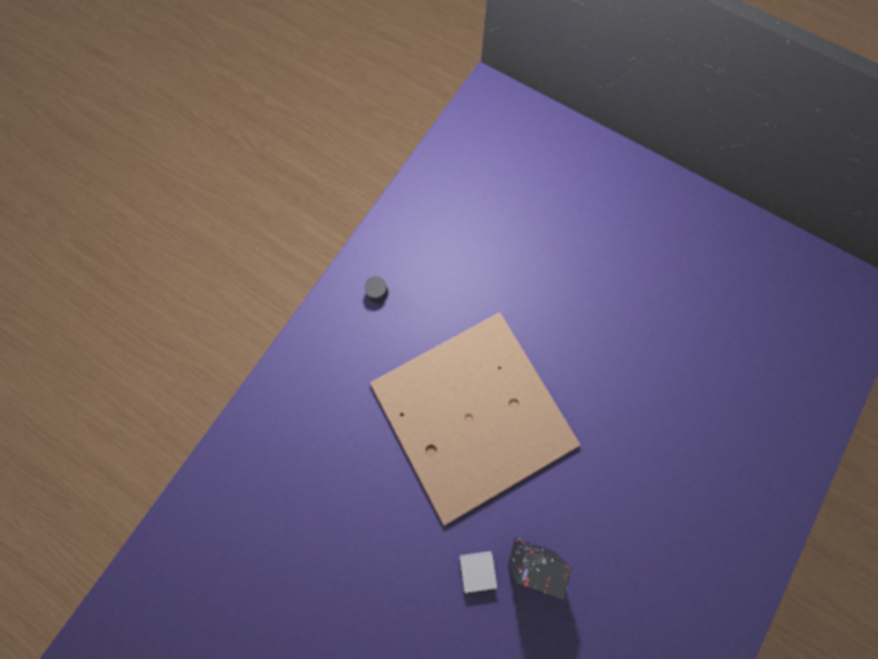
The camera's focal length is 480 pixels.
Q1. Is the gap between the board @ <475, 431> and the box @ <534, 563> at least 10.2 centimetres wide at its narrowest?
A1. No

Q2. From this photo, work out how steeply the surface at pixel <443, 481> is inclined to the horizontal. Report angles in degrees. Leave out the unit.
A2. 0

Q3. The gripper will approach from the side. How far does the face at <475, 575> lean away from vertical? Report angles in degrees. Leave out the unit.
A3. 90

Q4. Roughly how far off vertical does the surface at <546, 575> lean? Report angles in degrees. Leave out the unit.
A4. 90

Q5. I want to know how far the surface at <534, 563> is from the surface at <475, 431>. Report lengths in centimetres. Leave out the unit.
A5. 16.9

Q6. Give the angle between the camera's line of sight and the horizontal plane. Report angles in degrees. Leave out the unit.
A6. 76

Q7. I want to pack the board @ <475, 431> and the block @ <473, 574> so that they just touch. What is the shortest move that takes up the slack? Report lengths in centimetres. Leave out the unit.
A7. 4.2

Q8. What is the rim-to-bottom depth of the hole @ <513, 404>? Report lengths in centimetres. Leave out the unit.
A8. 0.6

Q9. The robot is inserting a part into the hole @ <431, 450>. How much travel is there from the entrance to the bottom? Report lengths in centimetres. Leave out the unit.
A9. 0.8

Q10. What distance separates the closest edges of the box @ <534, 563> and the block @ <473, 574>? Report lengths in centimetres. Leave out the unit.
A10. 1.8

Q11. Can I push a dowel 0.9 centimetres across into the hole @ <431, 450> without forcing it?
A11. Yes

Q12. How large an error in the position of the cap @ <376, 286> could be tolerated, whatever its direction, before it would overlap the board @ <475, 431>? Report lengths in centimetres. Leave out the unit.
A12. 9.5

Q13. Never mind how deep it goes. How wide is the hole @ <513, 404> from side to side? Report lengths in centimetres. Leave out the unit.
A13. 1.5

